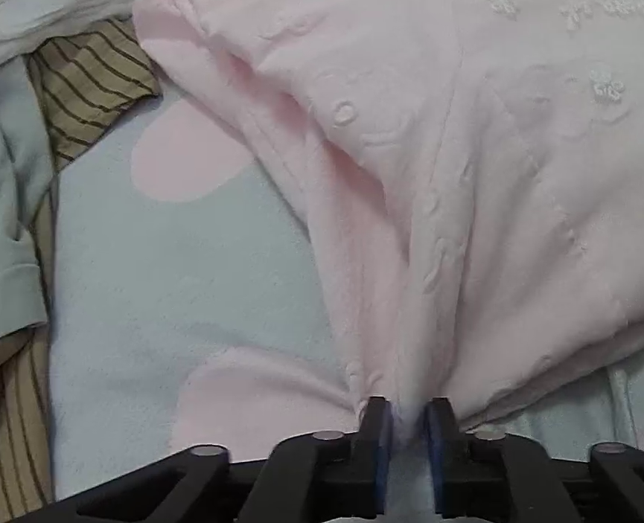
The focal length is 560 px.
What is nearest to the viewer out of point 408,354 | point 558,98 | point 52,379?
point 408,354

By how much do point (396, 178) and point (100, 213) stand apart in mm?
154

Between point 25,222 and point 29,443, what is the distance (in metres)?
0.109

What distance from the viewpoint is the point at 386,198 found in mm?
172

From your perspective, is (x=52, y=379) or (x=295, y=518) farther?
(x=52, y=379)

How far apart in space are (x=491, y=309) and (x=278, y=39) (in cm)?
13.4

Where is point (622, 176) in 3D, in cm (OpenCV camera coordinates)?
(9.4, -2.8, 15.7)

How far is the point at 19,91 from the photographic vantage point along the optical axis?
270 millimetres

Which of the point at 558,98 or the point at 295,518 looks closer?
the point at 295,518

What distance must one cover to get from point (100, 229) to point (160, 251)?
0.038 metres

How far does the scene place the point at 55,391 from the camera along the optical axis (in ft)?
0.683

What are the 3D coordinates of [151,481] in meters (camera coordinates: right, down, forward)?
(-0.031, 0.037, 0.088)

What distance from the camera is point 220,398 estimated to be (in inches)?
7.59

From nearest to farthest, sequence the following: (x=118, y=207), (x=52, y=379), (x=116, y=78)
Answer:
(x=52, y=379) < (x=118, y=207) < (x=116, y=78)

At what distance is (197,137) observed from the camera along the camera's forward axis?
26.6 centimetres

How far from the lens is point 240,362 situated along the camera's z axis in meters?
0.198

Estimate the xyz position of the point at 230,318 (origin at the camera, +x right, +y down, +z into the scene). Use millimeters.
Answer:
(-35, 21, 210)

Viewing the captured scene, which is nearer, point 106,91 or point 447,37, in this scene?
point 447,37

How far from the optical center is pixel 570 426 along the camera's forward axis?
16.8 centimetres

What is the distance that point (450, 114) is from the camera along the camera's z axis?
16.8 cm

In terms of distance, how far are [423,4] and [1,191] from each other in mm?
209

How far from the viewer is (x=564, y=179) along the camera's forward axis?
0.159 m

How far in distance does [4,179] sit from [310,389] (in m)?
0.185
